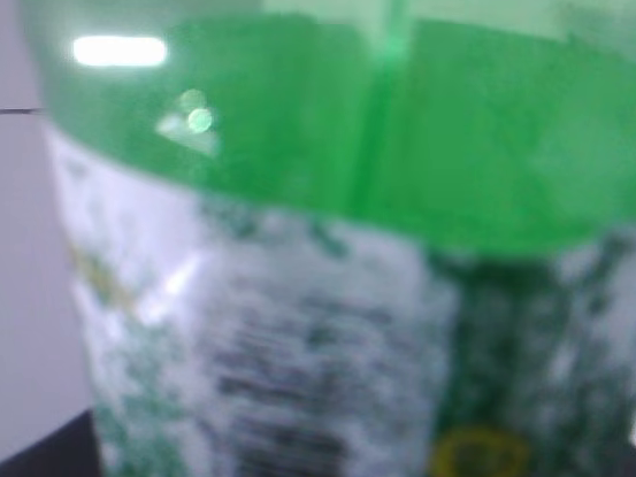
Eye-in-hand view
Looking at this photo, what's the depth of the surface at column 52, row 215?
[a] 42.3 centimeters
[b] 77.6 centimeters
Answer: a
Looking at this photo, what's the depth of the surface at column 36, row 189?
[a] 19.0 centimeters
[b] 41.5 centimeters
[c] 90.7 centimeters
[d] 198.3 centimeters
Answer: b
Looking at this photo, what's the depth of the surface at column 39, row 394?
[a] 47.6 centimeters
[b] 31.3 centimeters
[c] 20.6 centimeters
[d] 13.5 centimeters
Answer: a
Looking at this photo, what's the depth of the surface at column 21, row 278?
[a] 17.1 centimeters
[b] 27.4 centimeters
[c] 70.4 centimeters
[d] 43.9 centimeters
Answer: d
